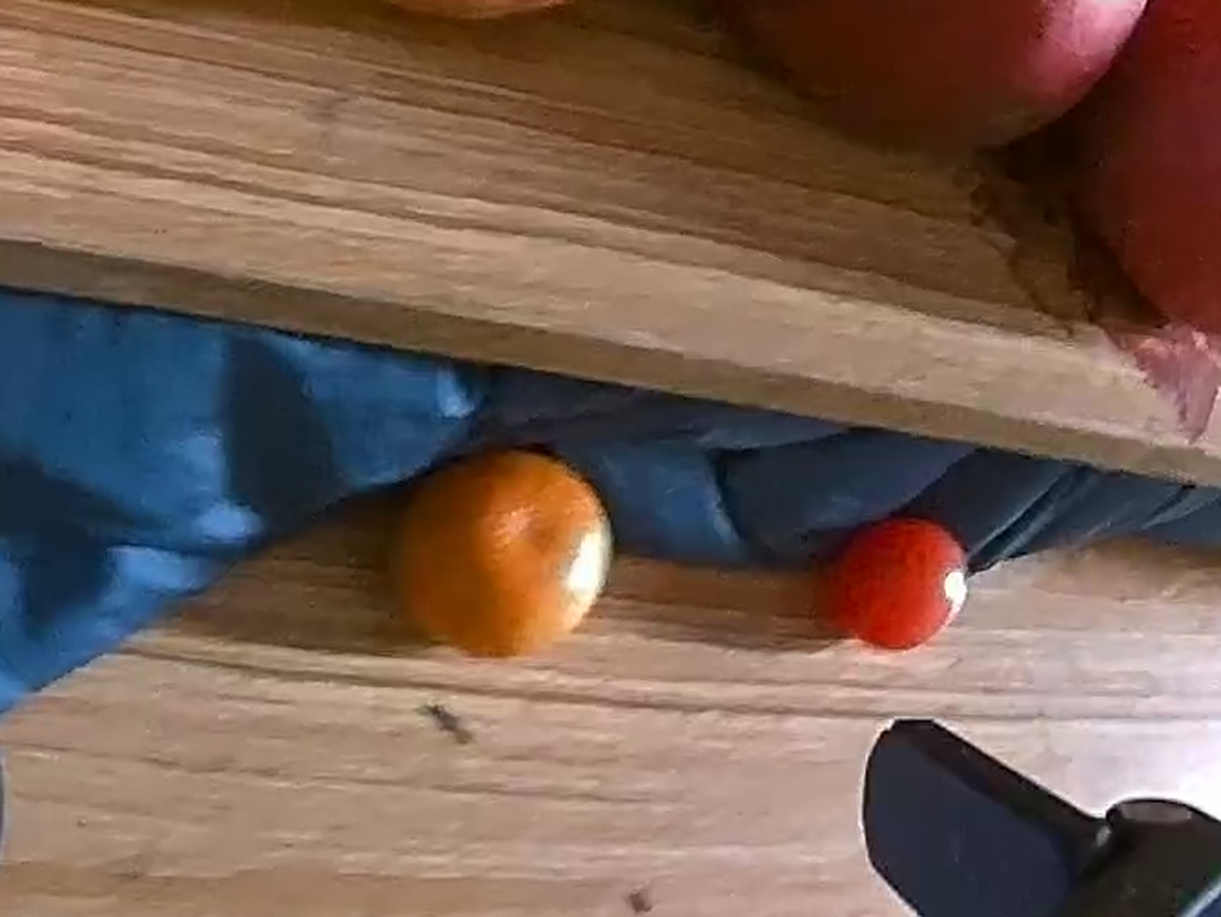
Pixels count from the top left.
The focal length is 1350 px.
Operator: Let's figure out how wide the small orange at <507, 544> is. A rough figure will do.
Robot: about 3 cm
Operator: Give an estimate of the distance between the small orange at <507, 544> and the cherry tomato at <892, 586>. A rough figure will do.
Robot: about 8 cm
